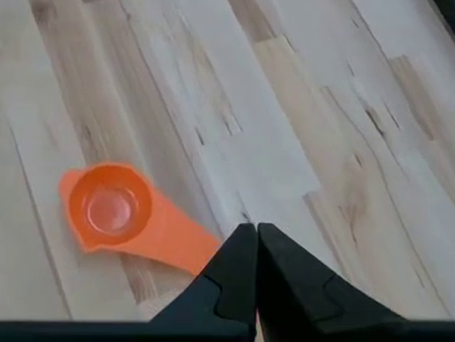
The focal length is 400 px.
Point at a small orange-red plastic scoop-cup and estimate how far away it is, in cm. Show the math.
Pixel: (126, 219)
Edge pixels: (63, 198), (203, 228)
Apparent size = √((203 − 63)² + (228 − 198)²) = 143 px
Real size ≈ 10.0 cm
Distance = focal length × real size / apparent size = 400 × 10.0 / 143 = 28.0 cm
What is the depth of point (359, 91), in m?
0.380
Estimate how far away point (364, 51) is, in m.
0.397
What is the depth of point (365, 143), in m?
0.363
